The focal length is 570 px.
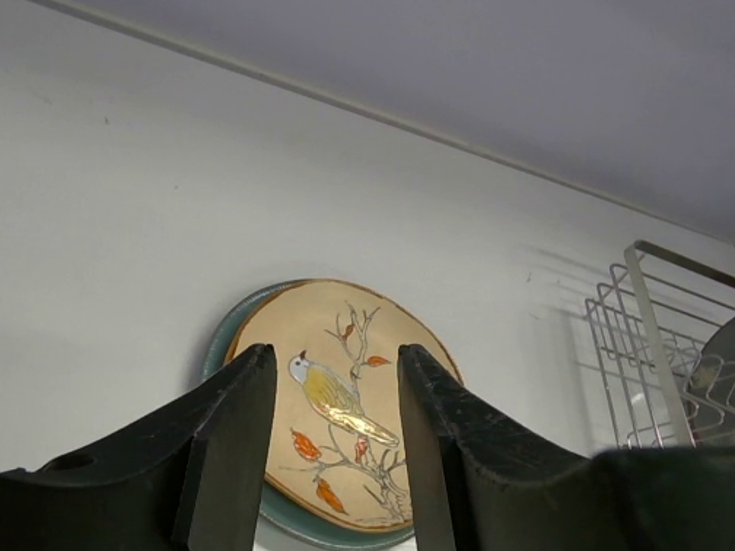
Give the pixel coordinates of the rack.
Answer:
[643,327]

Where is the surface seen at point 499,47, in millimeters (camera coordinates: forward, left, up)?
(663, -151, 262)

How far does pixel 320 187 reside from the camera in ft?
1.917

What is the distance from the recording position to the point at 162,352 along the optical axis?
1.344ft

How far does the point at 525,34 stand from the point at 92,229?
0.505 m

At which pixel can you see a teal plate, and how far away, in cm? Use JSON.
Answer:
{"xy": [216, 349], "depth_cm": 41.2}

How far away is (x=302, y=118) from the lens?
0.636 m

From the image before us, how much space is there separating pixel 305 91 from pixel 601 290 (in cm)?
42.7

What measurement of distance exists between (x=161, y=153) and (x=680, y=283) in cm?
67.9

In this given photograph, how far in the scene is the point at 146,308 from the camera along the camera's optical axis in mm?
423

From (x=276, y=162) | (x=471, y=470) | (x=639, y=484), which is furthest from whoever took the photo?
(x=276, y=162)

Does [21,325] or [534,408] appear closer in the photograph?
[21,325]

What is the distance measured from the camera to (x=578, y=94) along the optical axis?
0.716 metres

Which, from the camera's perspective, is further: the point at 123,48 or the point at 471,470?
the point at 123,48

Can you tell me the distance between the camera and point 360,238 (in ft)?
1.854

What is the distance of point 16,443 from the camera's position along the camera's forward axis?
1.103ft

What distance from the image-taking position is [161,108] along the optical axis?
0.553 metres

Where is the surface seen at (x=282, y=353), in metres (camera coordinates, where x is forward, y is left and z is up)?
(0.421, 0.063, -0.058)

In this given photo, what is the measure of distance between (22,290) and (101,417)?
0.109 meters
